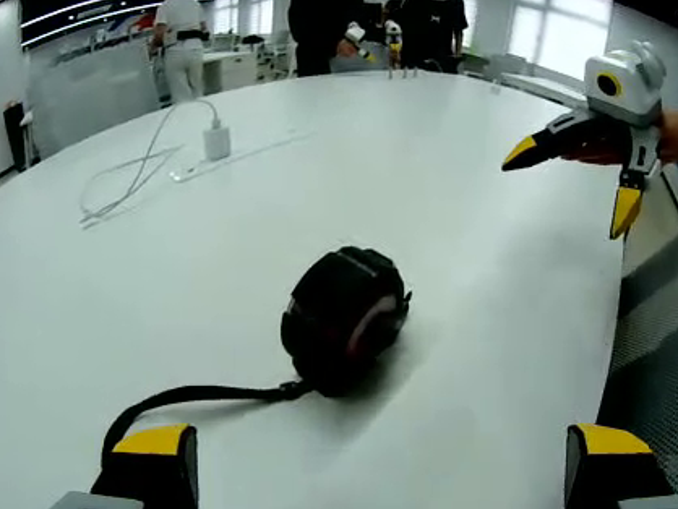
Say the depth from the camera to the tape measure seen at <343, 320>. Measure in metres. About 0.184m.
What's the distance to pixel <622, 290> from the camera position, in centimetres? About 32.4cm.
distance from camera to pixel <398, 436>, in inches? About 7.7in.
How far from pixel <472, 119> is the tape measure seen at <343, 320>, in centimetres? About 84.3cm.
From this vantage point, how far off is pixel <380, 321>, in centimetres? About 21.3cm.
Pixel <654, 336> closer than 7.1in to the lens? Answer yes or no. No.
